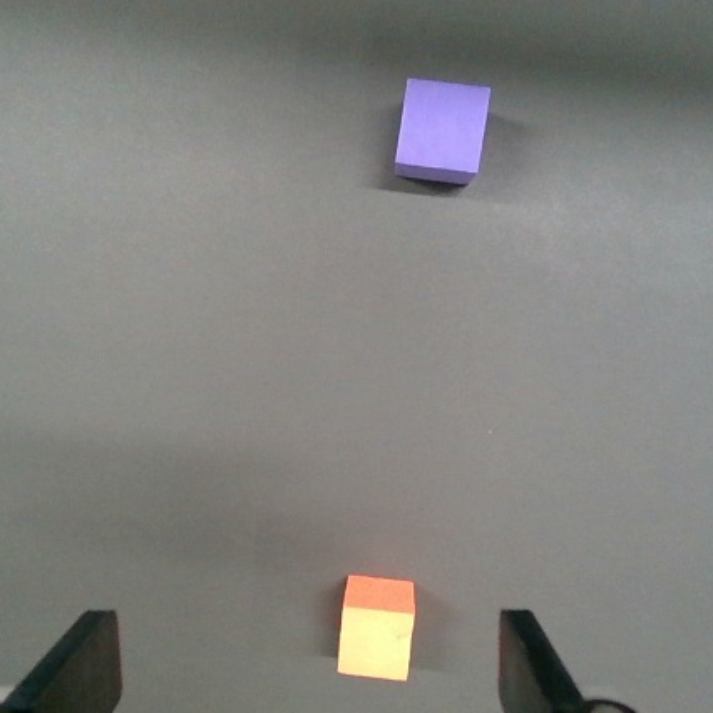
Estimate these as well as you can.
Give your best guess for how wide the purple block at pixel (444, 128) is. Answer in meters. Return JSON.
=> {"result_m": 0.063}
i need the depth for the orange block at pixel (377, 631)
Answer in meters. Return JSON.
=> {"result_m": 0.548}
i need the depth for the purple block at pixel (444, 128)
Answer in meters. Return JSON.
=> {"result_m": 0.472}
